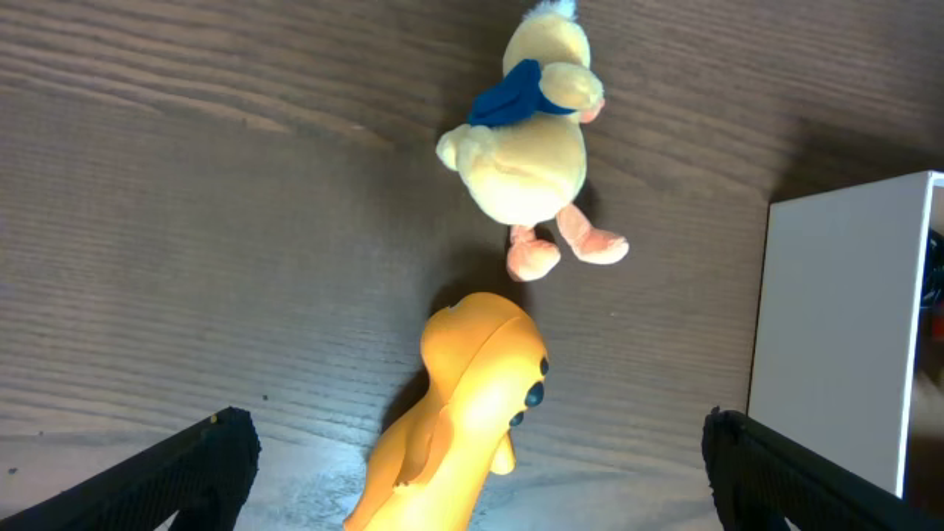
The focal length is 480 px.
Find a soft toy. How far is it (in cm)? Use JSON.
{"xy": [516, 154], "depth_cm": 23.5}
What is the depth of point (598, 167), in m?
0.304
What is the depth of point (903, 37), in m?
0.333
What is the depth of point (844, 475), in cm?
6.3
